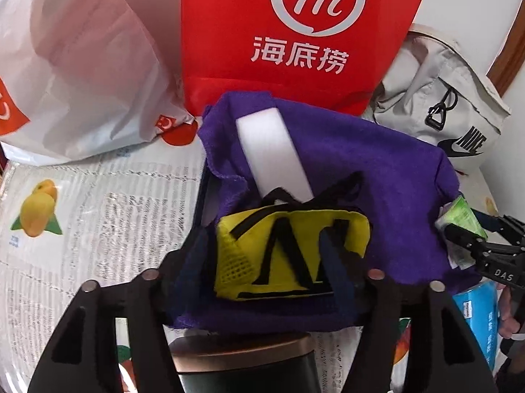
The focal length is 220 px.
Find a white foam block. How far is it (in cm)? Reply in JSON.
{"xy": [270, 154], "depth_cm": 15.4}
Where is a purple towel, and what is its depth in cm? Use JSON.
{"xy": [376, 182], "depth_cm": 23.6}
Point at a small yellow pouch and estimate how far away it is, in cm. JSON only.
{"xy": [291, 248], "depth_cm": 13.5}
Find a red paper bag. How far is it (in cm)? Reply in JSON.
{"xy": [295, 12], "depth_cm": 15.2}
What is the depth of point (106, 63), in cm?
12.1
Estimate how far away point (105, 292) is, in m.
0.06
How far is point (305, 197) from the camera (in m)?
0.14
